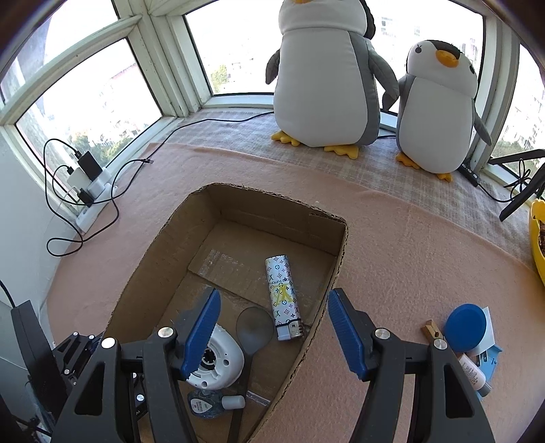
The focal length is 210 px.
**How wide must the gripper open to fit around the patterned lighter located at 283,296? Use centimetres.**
2.3 cm

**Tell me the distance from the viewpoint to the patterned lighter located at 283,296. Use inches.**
7.3 in

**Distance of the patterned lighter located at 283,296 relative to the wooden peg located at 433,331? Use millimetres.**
155 mm

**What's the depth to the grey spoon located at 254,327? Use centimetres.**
18.8 cm

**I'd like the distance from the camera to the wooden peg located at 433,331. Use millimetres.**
144 mm

